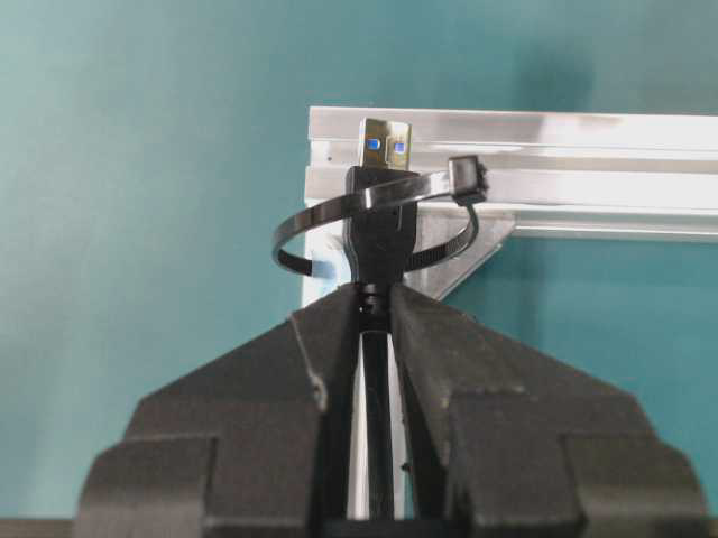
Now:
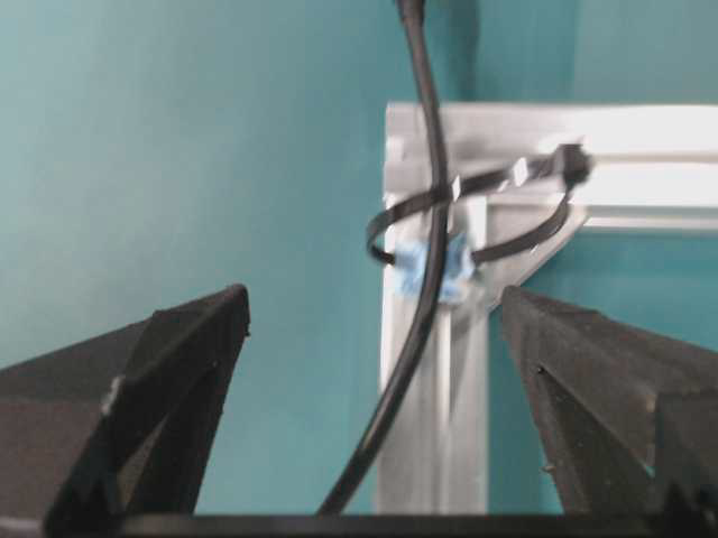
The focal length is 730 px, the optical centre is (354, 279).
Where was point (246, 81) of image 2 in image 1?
[175, 77]
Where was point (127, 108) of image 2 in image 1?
[52, 105]
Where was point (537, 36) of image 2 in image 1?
[476, 33]
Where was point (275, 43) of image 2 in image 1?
[206, 38]
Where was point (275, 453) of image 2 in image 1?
hidden
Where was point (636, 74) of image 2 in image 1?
[576, 73]
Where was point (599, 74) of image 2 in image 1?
[538, 73]
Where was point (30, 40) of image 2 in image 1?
out of view
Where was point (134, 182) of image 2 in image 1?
[57, 182]
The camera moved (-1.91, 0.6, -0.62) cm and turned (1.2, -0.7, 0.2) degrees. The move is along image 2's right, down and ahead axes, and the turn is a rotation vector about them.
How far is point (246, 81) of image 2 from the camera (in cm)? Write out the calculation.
In image 1: (175, 77)
Lens distortion: small
Without the rotation = (175, 77) rotated by (-1.2, 0.7, -0.2) degrees = (185, 95)
Parallax in x = 185 − 246 = -61 px
Pixels from centre = 185 − 354 = -169 px
Depth = (focal length × move right − pixels from centre × move ahead) / parallax = (730 × (-1.91) − (-169) × (-0.62)) / (-61) = (-1394.3 − 104.78) / (-61) = -1499.08 / (-61) = 24.6 cm
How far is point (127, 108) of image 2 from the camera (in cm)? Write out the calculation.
In image 1: (52, 105)
Lens distortion: small
Without the rotation = (52, 105) rotated by (-1.2, 0.7, -0.2) degrees = (63, 123)
Parallax in x = 63 − 127 = -64 px
Pixels from centre = 63 − 354 = -291 px
Depth = (focal length × move right − pixels from centre × move ahead) / parallax = (730 × (-1.91) − (-291) × (-0.62)) / (-64) = (-1394.3 − 180.42) / (-64) = -1574.72 / (-64) = 24.6 cm
